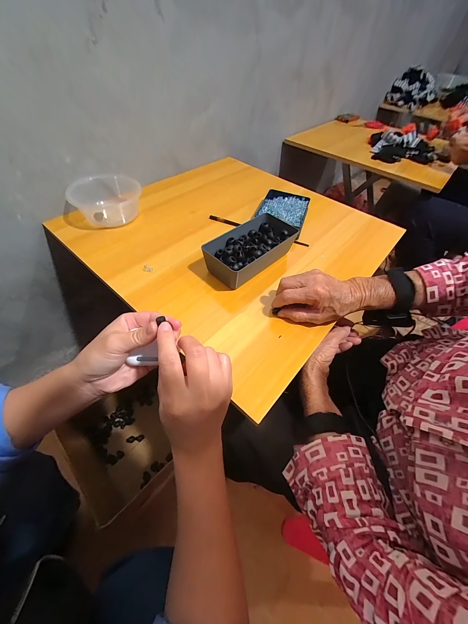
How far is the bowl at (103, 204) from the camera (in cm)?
51.7
